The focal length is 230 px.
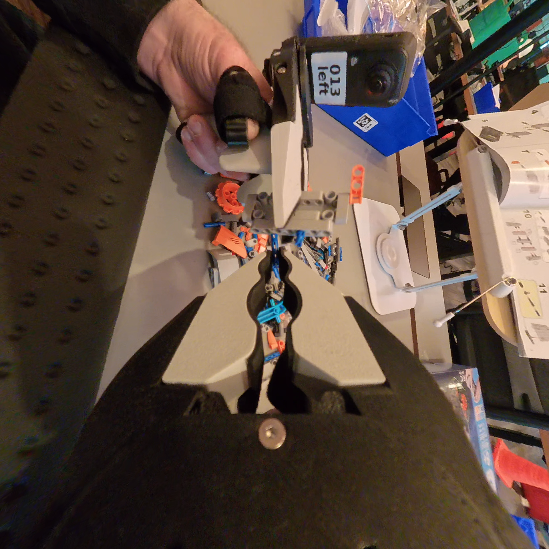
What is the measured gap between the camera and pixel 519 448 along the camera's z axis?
9.157ft

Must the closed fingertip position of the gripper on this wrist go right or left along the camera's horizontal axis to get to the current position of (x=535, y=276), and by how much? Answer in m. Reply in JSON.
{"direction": "right", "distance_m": 0.310}

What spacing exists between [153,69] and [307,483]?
0.925 feet

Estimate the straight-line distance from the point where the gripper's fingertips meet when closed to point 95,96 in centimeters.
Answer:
21.1

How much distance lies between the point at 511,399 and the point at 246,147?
1.491 m

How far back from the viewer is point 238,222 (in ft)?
0.910

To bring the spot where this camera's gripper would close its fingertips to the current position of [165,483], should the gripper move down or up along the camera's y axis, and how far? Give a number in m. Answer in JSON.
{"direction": "down", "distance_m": 0.053}

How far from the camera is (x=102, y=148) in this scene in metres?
0.193

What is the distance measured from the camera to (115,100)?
0.676 ft

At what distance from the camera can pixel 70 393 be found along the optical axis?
15.6cm

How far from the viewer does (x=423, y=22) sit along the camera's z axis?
0.470 meters

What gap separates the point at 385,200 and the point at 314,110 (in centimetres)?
23.5

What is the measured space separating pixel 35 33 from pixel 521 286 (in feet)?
1.788

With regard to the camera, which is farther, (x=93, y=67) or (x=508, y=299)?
(x=508, y=299)

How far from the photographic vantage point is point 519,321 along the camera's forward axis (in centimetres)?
26.5

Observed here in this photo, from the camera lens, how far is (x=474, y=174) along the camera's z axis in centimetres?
32.3

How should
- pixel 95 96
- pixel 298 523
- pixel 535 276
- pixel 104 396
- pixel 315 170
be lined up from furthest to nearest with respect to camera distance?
pixel 315 170
pixel 535 276
pixel 95 96
pixel 104 396
pixel 298 523

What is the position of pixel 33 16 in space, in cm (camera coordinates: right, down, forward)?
(-24.0, -25.7, 22.9)

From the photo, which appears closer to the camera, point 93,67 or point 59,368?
point 59,368

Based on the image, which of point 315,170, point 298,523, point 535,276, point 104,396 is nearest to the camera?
point 298,523

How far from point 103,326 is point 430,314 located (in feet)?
1.987

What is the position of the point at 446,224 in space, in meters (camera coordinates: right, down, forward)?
(1.610, -0.470, 2.157)

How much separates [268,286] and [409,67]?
230mm

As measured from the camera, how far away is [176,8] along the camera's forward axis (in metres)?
0.168

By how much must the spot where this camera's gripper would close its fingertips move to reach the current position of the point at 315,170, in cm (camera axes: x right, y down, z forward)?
(6.9, -16.1, 23.6)

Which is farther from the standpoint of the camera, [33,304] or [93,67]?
[93,67]

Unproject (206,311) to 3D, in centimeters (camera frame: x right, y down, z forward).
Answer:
(-2.6, 1.4, 8.7)
